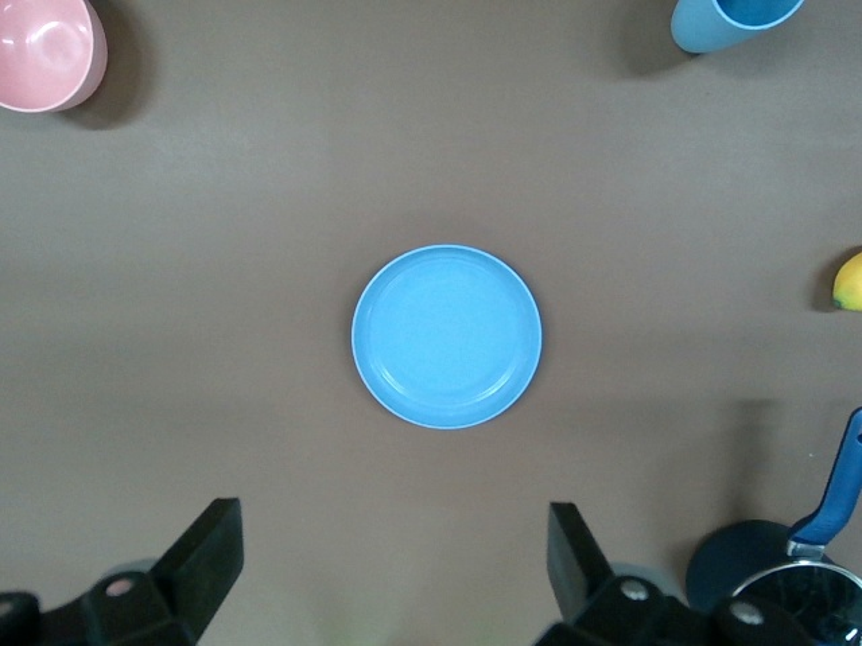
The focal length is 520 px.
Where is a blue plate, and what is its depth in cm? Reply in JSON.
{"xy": [447, 323], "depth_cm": 56.2}
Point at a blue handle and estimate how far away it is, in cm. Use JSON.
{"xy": [818, 528], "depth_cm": 51.7}
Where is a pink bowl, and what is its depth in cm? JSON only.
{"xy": [51, 39], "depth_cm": 51.6}
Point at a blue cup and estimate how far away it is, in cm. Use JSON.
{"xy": [705, 26], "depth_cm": 43.8}
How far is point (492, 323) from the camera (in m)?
0.560
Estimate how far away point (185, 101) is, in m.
0.531
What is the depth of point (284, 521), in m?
0.625
